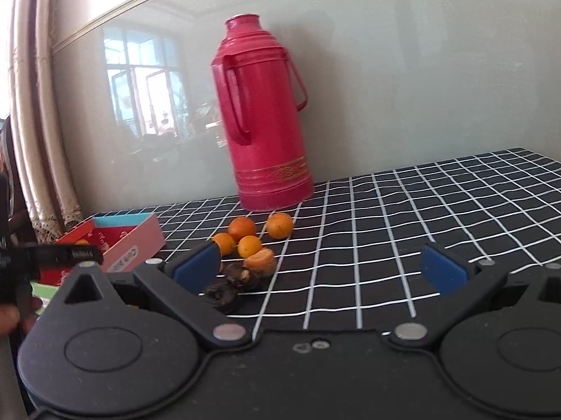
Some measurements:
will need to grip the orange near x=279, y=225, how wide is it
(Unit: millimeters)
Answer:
Somewhere near 38 mm.
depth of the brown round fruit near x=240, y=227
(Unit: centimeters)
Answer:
That's 40.9 cm.
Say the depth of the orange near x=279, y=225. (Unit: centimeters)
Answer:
About 40.4 cm.
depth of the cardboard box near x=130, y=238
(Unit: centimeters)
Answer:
Somewhere near 35.8 cm.
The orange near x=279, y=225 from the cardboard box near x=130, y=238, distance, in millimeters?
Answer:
The distance is about 213 mm.
